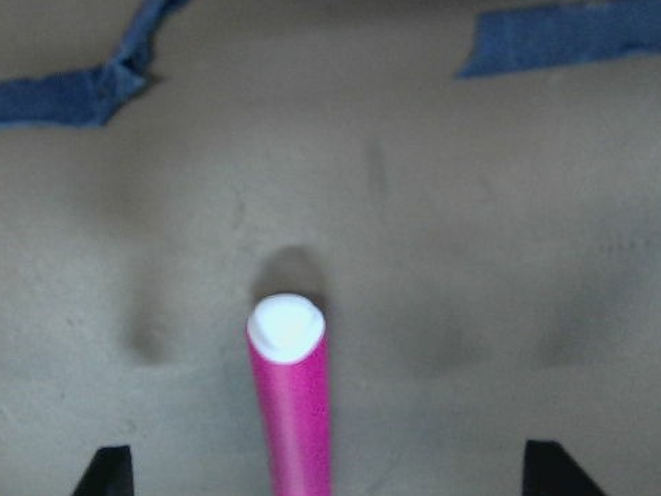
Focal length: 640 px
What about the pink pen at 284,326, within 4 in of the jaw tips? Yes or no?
Yes.

